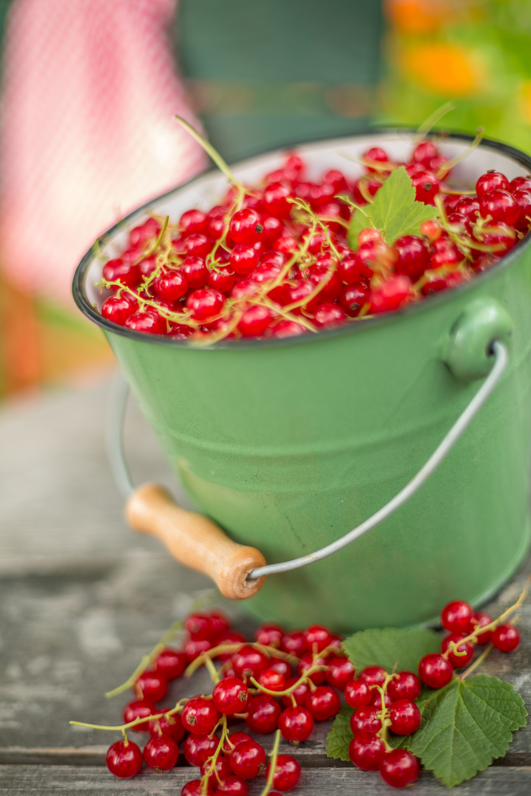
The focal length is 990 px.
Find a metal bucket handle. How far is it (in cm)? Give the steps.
Location: (250, 563)
Edges: (164, 540), (508, 359)
Size in the image = sqrt((508 - 164)^2 + (540 - 359)^2) = 389 px
Actual size: about 10.5 cm
Distance = focal length * actual size / size in the image = 990 * 10.5 / 389 = 26.7 cm
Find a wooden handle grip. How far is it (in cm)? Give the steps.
Location: (195, 541)
Edges: (131, 495), (259, 587)
Size in the image = sqrt((259 - 131)^2 + (587 - 495)^2) = 158 px
Actual size: about 4.5 cm
Distance = focal length * actual size / size in the image = 990 * 4.5 / 158 = 28.2 cm
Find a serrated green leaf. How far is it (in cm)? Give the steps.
Location: (391, 648)
Edges: (345, 650), (439, 644)
Size in the image = sqrt((439 - 345)^2 + (650 - 644)^2) = 94 px
Actual size: about 2.6 cm
Distance = focal length * actual size / size in the image = 990 * 2.6 / 94 = 27.4 cm
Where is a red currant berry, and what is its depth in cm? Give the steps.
Location: (411, 256)
Edges: (408, 235), (416, 281)
Size in the image = sqrt((416 - 408)^2 + (281 - 235)^2) = 47 px
Actual size: about 1.2 cm
Distance = focal length * actual size / size in the image = 990 * 1.2 / 47 = 25.3 cm
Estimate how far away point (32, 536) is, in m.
0.357
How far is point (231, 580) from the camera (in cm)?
26.6
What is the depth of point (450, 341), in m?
0.237
